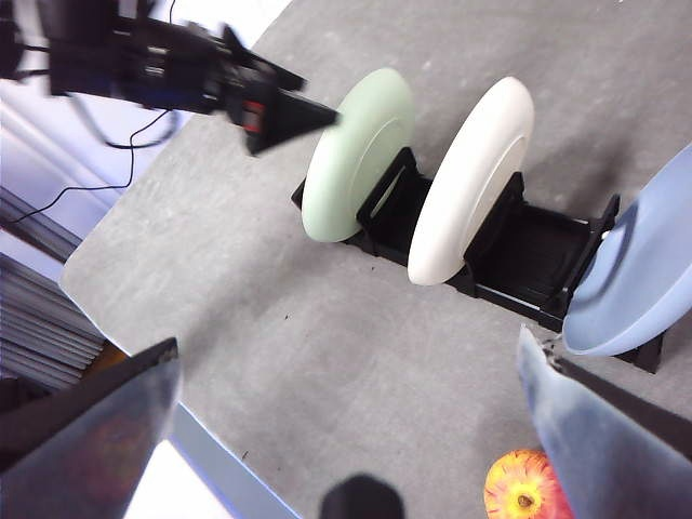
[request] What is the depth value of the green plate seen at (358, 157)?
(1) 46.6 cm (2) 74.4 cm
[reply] (1)
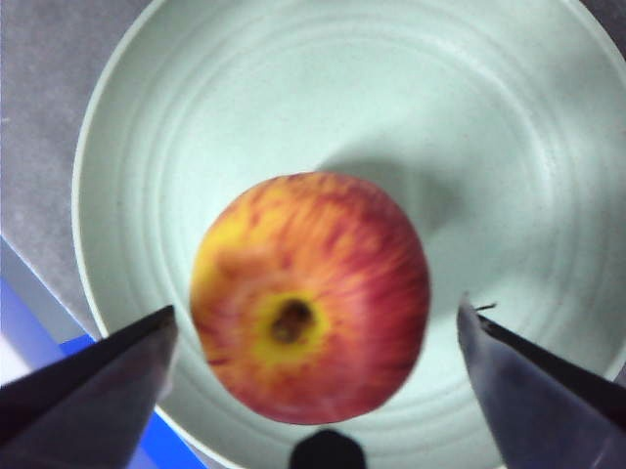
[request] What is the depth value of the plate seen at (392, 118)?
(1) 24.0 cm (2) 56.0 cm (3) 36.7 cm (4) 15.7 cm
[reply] (4)
